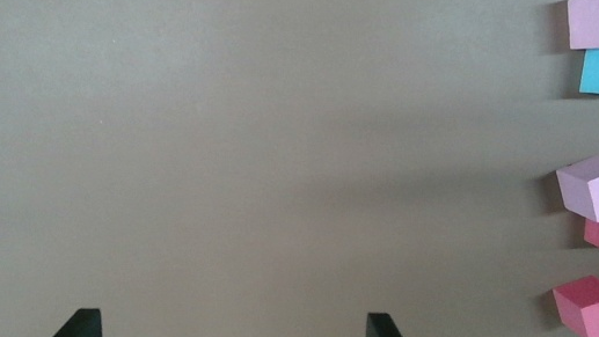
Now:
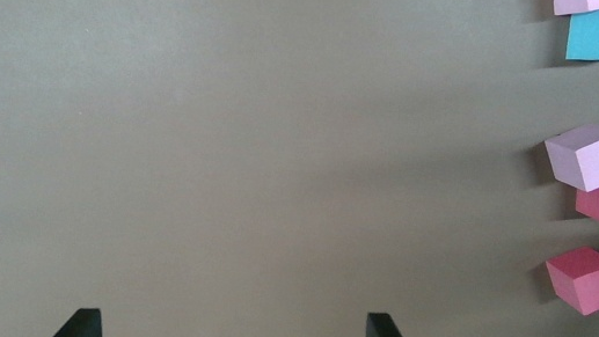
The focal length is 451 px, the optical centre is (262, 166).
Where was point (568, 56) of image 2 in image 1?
[582, 89]
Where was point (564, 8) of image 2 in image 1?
[580, 43]
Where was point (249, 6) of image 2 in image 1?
[274, 25]
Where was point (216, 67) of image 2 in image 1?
[237, 83]
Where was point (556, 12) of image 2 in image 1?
[572, 46]
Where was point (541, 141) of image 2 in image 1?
[553, 171]
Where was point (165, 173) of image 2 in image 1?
[181, 184]
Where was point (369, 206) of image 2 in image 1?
[380, 227]
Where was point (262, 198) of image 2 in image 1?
[276, 214]
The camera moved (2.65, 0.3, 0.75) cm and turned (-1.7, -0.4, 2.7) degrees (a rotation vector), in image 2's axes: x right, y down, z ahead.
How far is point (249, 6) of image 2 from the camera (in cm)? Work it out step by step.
Match in image 1: (274, 25)
Lens distortion: small
Corrected for the turn = (274, 25) rotated by (1.7, 0.4, -2.7) degrees = (270, 10)
Parallax in x = 270 - 249 = 21 px
Pixels from centre = 270 - 262 = 8 px
Depth = (focal length * move right - pixels from centre * move ahead) / parallax = (451 * 2.65 - 8 * 0.75) / 21 = (1195.15 - 6) / 21 = 1189.15 / 21 = 56.6 cm
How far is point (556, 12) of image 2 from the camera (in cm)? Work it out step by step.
Match in image 1: (572, 46)
Lens distortion: small
Corrected for the turn = (572, 46) rotated by (1.7, 0.4, -2.7) degrees = (573, 16)
Parallax in x = 573 - 556 = 17 px
Pixels from centre = 573 - 262 = 311 px
Depth = (focal length * move right - pixels from centre * move ahead) / parallax = (451 * 2.65 - 311 * 0.75) / 17 = (1195.15 - 233.25) / 17 = 961.9 / 17 = 56.6 cm
